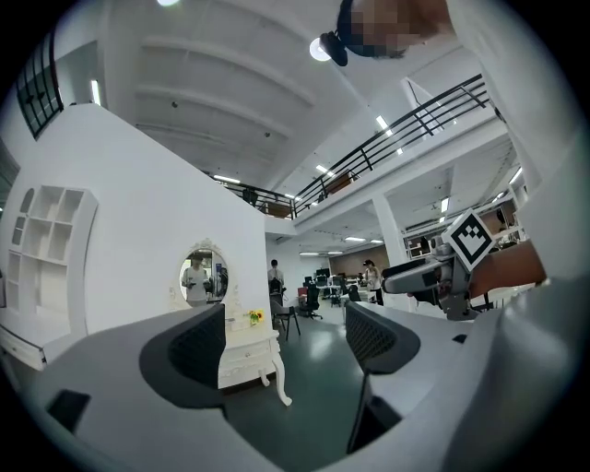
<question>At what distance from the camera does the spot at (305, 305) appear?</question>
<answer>4.19 metres</answer>
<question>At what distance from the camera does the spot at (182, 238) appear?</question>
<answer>1.09 metres</answer>
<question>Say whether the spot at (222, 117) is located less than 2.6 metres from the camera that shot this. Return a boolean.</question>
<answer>False</answer>
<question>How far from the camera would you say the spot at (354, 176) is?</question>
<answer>3.04 metres</answer>
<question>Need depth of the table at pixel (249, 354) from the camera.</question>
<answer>0.79 metres</answer>
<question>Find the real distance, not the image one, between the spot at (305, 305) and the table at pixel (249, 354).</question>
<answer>3.74 metres</answer>
